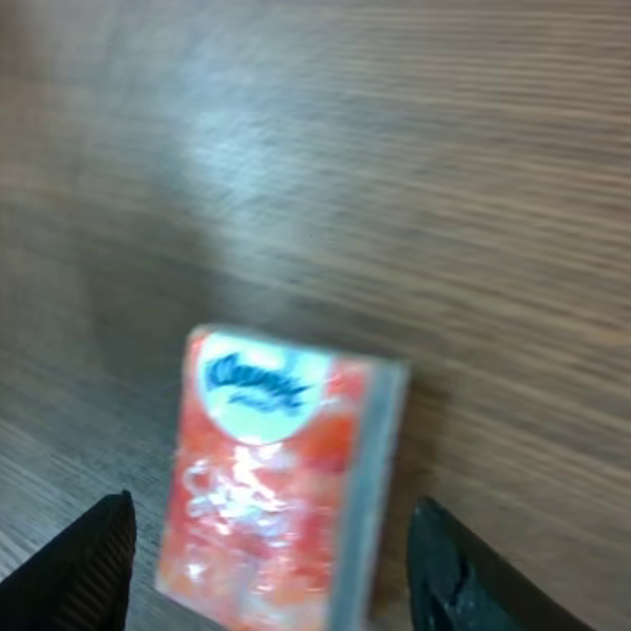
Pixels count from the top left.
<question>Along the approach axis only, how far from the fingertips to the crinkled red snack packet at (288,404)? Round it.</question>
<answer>About 0.04 metres</answer>
